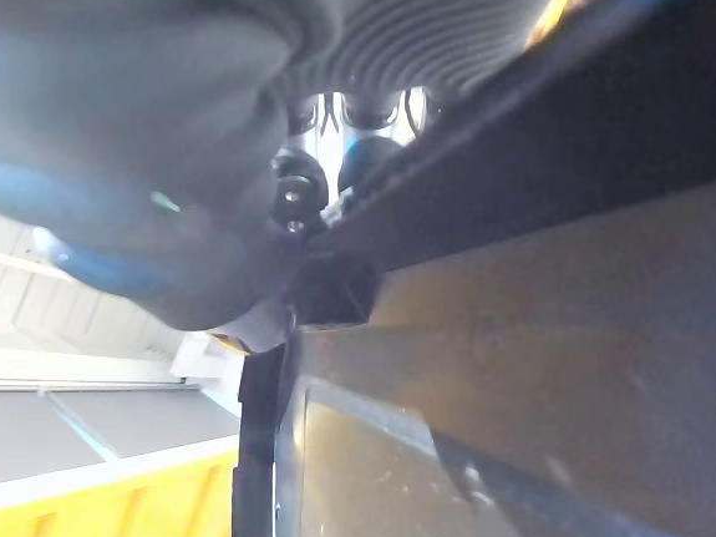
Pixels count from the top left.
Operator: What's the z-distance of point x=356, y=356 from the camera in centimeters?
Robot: ~9.0 cm
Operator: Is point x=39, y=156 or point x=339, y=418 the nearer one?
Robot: Point x=39, y=156
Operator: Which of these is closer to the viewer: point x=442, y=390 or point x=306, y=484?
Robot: Point x=442, y=390
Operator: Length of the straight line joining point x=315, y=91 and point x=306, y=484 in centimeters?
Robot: ~10.0 cm
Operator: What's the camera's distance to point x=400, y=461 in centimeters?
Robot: ~7.8 cm
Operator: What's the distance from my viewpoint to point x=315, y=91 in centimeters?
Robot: ~7.2 cm
